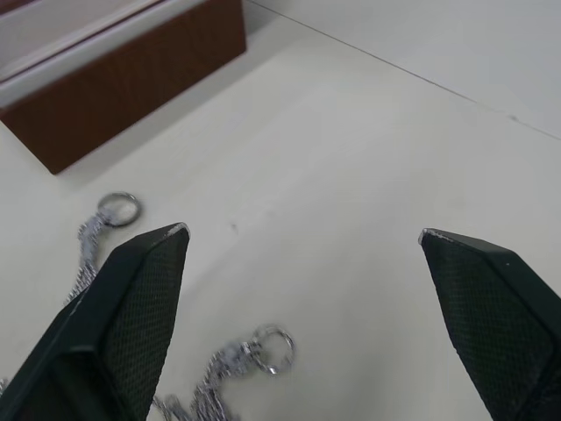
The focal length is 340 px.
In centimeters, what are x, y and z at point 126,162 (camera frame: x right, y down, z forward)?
(-9.8, -2.9, 21.9)

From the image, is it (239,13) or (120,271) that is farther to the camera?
(239,13)

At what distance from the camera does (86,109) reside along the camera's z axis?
20.9 cm

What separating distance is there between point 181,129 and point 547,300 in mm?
220

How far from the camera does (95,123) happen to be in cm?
21.7

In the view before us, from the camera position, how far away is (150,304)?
0.071 m

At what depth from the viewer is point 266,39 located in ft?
0.950

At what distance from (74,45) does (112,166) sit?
0.071 meters

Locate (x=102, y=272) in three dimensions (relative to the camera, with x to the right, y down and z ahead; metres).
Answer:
(-0.035, 0.013, 0.067)

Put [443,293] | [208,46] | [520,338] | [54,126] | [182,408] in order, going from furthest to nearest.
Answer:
1. [208,46]
2. [54,126]
3. [182,408]
4. [443,293]
5. [520,338]

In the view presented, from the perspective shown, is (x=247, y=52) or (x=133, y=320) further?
(x=247, y=52)

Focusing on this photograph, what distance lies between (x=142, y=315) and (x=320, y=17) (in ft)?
1.025

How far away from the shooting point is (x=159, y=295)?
0.252 ft

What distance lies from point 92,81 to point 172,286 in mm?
173

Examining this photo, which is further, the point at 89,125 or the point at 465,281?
the point at 89,125

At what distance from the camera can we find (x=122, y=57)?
209 mm

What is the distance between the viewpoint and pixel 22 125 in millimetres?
186

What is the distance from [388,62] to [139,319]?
0.875 ft

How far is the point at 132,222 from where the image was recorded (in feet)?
0.631

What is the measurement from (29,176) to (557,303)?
10.09 inches

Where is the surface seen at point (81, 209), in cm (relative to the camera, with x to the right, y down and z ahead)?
(-11.3, 0.1, 19.5)

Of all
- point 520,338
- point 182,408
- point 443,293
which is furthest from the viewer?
point 182,408

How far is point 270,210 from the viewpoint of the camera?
194 mm
